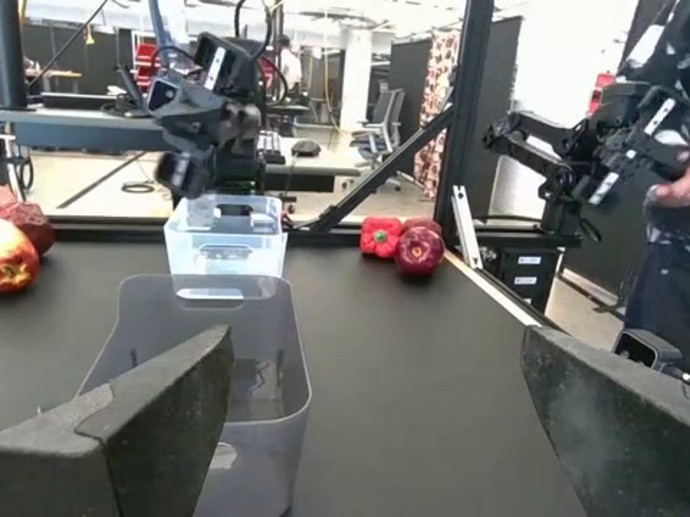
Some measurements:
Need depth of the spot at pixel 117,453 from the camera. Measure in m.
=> Its depth is about 0.059 m.
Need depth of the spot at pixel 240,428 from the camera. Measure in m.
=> Its depth is about 0.233 m.
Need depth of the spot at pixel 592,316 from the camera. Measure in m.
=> Its depth is about 2.706 m.
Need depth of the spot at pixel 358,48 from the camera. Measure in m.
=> Its depth is about 4.133 m.
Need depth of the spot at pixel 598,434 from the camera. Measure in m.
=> Its depth is about 0.080 m.
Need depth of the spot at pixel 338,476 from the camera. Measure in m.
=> Its depth is about 0.316 m.
